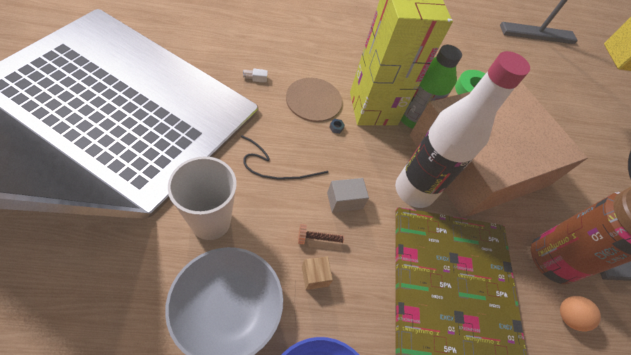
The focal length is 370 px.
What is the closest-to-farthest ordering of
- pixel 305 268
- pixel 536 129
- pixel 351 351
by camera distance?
1. pixel 351 351
2. pixel 305 268
3. pixel 536 129

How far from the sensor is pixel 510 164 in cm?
47.2

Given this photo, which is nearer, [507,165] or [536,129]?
[507,165]

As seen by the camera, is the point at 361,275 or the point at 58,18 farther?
the point at 58,18

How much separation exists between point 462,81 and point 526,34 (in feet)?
0.804

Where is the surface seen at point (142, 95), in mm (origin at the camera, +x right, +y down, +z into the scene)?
(-243, -115, 521)

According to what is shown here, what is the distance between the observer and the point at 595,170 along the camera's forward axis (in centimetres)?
59.5

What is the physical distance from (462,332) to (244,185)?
0.315 metres

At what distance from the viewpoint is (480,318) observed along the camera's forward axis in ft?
1.415

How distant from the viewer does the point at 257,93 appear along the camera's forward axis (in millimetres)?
572

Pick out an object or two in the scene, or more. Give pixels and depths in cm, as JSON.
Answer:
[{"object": "ball", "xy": [580, 313], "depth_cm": 42.8}, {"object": "bottle", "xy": [434, 83], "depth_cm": 50.5}, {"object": "box", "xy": [508, 153], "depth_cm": 48.1}]

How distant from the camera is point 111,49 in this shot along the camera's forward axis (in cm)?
55.8

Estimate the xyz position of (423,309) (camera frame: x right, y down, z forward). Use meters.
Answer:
(0.124, 0.152, 0.427)

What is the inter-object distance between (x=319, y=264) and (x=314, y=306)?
4.9 cm

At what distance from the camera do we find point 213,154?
0.496m

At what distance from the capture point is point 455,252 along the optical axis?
470 millimetres

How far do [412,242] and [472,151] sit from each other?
0.140 meters

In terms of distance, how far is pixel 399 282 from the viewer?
1.440 ft
